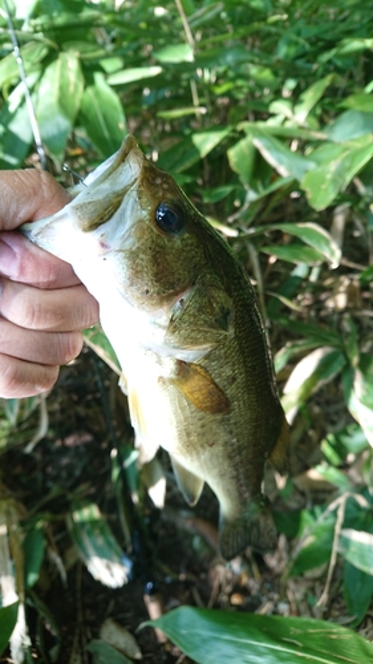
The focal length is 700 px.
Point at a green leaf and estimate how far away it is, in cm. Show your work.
Location: (59, 101)
Edge pixels: (53, 156), (67, 52)
Apparent size = √((67 - 53)² + (156 - 52)²) = 105 px
True size ≈ 10.0 cm
Depth = focal length · true size / apparent size = 700 · 10.0 / 105 = 66.7 cm
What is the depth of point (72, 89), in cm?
67.6
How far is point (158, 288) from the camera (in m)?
0.488
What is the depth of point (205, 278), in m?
0.505
